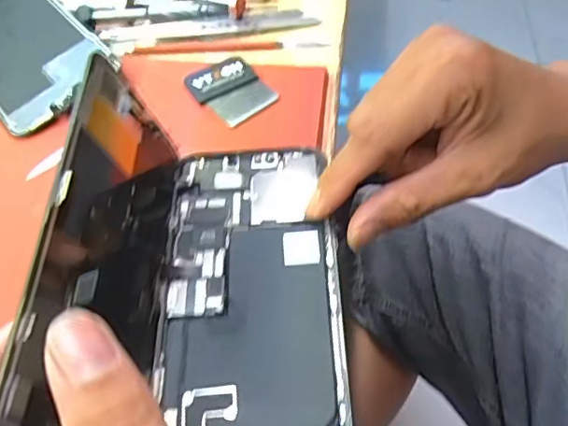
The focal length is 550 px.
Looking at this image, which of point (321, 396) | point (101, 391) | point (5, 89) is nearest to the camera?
point (101, 391)

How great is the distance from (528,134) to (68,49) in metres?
0.261

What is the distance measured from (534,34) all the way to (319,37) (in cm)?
179.2

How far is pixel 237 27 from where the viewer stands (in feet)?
1.165

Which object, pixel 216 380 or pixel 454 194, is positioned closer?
pixel 216 380

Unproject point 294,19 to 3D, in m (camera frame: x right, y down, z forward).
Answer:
(0.007, -0.128, 0.363)

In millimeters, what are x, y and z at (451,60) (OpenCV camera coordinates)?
(68, -62, 224)

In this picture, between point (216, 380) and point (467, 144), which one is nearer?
point (216, 380)

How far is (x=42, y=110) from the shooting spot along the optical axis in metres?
0.309

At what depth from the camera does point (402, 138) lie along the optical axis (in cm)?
23.0

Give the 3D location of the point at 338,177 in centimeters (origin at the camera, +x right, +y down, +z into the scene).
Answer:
(2.4, -1.6, 24.1)

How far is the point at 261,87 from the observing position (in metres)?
0.321

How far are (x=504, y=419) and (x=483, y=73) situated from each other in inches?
11.77

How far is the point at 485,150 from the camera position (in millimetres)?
240

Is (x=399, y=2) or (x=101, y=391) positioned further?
(x=399, y=2)

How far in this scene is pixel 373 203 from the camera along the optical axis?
247 millimetres

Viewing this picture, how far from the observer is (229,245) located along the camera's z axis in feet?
0.822

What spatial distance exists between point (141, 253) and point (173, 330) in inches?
1.95

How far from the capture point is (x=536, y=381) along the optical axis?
15.52 inches

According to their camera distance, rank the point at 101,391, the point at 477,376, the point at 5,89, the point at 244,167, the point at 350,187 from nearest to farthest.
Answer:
the point at 101,391
the point at 350,187
the point at 244,167
the point at 5,89
the point at 477,376

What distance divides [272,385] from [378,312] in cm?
31.4

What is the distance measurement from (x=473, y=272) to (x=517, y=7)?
1608 mm

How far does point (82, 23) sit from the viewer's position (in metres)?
0.344
